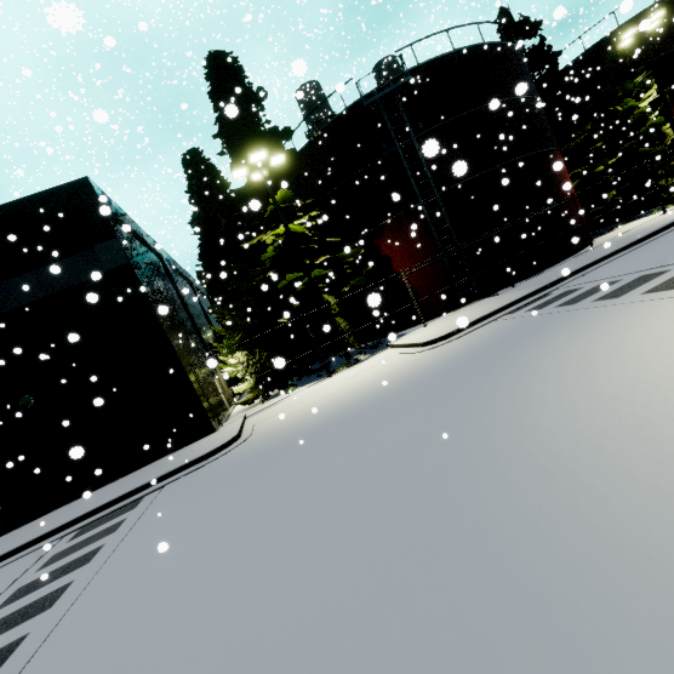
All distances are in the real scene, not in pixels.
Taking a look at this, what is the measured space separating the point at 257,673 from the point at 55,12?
462cm

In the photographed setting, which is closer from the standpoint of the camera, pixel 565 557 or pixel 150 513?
pixel 565 557

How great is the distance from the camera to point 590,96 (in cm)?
2844

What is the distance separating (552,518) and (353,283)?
16311 mm

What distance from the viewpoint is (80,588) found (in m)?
6.77

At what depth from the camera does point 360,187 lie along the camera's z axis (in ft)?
72.1

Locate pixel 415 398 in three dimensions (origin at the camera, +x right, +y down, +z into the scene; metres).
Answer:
(1.80, 1.41, 8.74)

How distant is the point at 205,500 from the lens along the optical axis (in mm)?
8430

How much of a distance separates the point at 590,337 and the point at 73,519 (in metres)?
14.5

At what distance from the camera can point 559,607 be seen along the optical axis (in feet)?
7.97

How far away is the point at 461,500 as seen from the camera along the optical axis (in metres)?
4.09

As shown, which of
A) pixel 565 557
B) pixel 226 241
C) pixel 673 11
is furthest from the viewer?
pixel 673 11

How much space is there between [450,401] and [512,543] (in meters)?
4.33

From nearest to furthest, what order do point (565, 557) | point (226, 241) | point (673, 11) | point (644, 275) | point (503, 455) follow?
point (565, 557) < point (503, 455) < point (644, 275) < point (226, 241) < point (673, 11)

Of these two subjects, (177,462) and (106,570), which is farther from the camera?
(177,462)

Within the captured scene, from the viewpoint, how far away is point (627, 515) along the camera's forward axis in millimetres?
2886

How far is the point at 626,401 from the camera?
451 cm

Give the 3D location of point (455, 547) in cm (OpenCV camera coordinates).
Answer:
(109, 194, 344)

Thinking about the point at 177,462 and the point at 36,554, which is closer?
the point at 36,554

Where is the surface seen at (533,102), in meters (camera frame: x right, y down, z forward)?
(11.35, -13.42, 22.42)

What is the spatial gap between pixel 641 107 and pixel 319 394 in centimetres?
2815

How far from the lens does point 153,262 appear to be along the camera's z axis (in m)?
21.8

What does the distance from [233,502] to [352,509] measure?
11.1 feet
